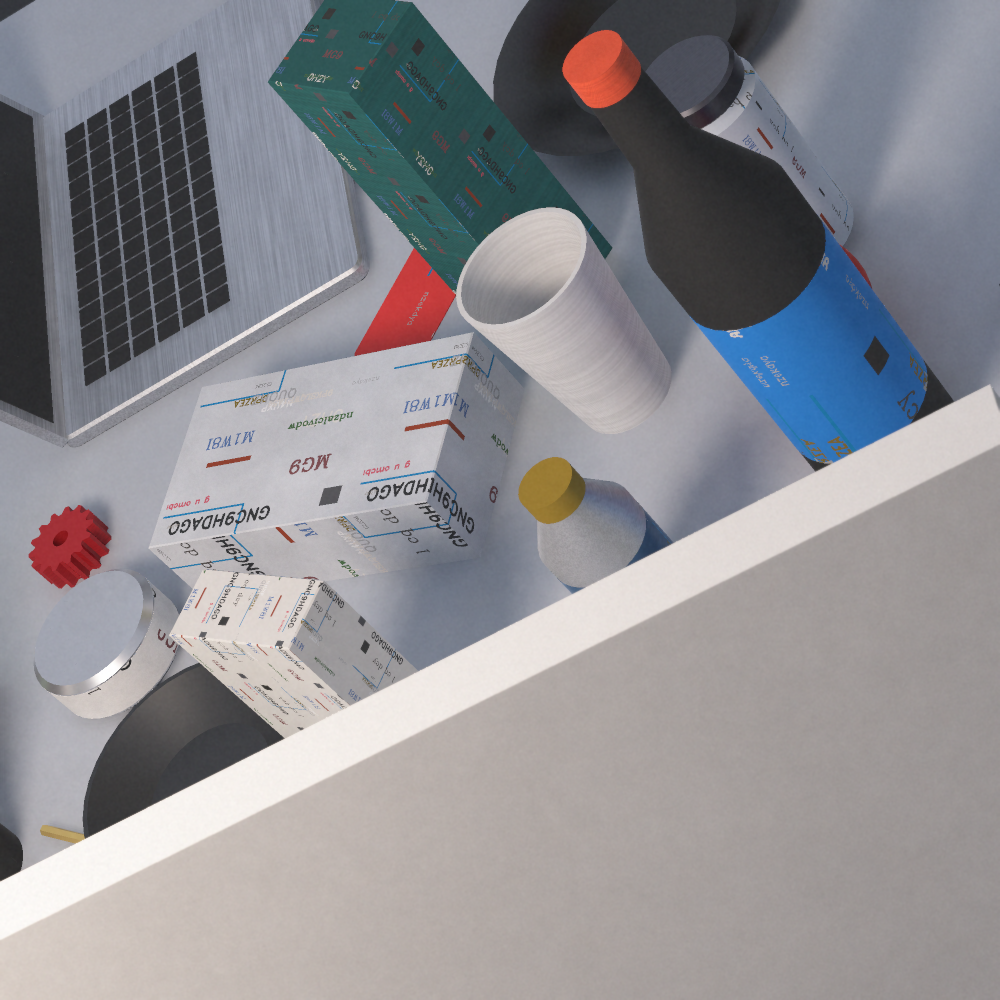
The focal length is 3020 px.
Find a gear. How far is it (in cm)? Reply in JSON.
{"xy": [70, 546], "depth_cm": 180.5}
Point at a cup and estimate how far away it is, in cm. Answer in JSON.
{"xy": [573, 328], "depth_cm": 156.1}
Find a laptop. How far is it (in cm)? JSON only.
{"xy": [163, 224], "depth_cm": 195.9}
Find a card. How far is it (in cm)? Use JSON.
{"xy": [409, 308], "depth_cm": 179.1}
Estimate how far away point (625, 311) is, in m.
1.590
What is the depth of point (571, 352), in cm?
157.2
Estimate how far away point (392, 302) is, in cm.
180.3
